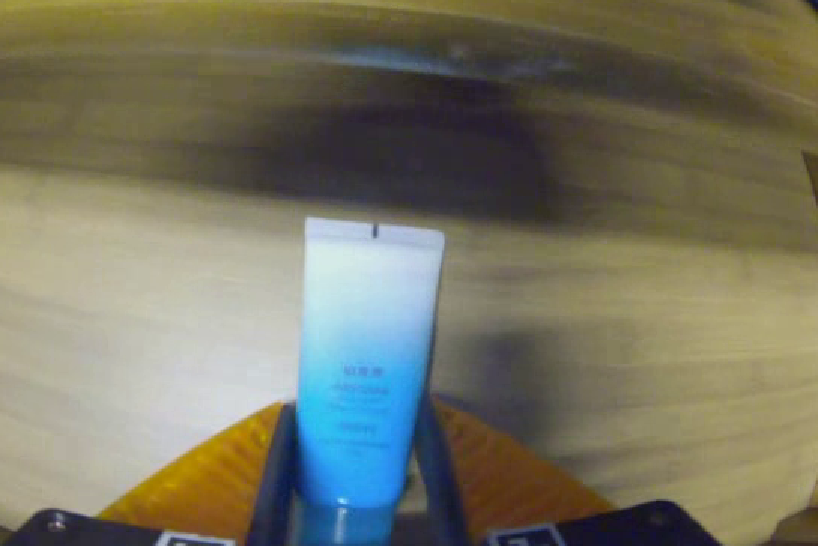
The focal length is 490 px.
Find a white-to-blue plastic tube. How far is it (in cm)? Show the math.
Position in the image: (366, 366)
Opposite edges: (297, 387), (420, 398)
Apparent size = √((420 - 297)² + (398 - 387)²) = 123 px
Actual size ≈ 3.3 cm
Depth = focal length · actual size / apparent size = 490 · 3.3 / 123 = 13.1 cm
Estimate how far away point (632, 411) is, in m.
0.150
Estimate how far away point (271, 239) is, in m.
0.177
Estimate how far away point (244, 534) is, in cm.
7.5
